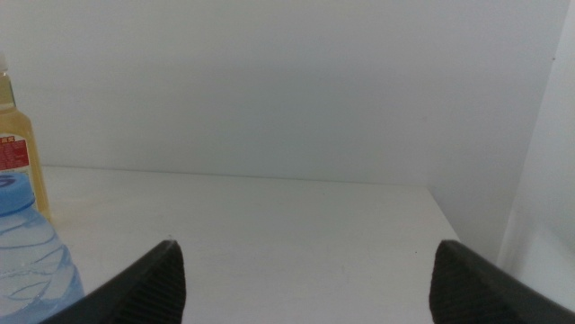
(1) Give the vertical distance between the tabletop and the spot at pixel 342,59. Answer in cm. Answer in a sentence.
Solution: It's 19.4 cm up.
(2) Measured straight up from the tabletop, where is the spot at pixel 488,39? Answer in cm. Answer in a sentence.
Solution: It's 23.1 cm up.
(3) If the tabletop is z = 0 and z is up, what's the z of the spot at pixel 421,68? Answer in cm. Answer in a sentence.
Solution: It's 18.6 cm up.
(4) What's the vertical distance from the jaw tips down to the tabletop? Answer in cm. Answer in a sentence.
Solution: I'd estimate 19.0 cm.
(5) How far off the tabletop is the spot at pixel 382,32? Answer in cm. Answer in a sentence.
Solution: Its height is 23.4 cm.
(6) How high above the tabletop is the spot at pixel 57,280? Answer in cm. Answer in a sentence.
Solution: It's 10.3 cm up.
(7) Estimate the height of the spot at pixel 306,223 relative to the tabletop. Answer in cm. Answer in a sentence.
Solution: It's 0.0 cm up.
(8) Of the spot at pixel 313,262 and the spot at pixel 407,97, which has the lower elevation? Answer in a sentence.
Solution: It's the spot at pixel 313,262.
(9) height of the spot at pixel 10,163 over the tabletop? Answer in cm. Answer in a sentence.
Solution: Its height is 10.8 cm.
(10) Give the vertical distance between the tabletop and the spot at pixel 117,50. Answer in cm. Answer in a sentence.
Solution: Its height is 18.9 cm.
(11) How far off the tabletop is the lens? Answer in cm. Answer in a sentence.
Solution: The camera is at 26.1 cm.
